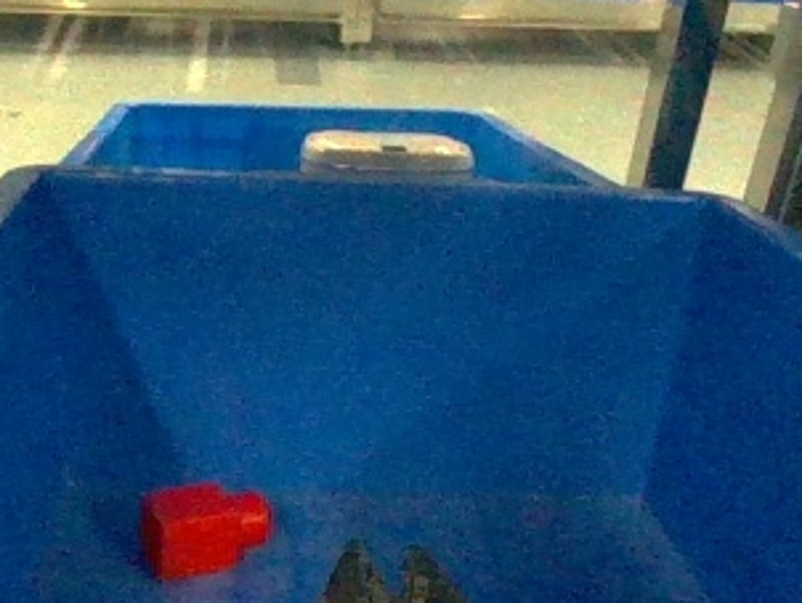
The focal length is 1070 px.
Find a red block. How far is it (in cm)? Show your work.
Position in the image: (203, 527)
Endpoints: (142, 541), (274, 514)
Span in pixels = √((274 - 142)² + (541 - 514)²) = 135 px
Physical span ≈ 6.3 cm
Depth = focal length × physical span / span in pixels = 1070 × 6.3 / 135 = 49.9 cm
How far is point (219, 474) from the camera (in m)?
0.56
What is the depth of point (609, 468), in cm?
56.6
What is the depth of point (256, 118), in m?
0.94
